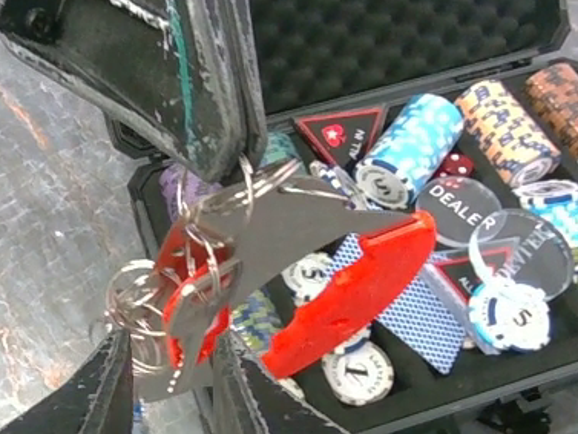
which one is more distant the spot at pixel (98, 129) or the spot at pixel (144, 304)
The spot at pixel (98, 129) is the farther one.
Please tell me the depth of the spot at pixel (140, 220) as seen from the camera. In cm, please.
Its depth is about 40.4cm.
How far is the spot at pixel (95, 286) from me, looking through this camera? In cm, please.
43.0cm from the camera.
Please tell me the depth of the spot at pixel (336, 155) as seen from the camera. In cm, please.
Estimated at 44.3cm.
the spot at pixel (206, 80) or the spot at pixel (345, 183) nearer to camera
The nearer one is the spot at pixel (206, 80).
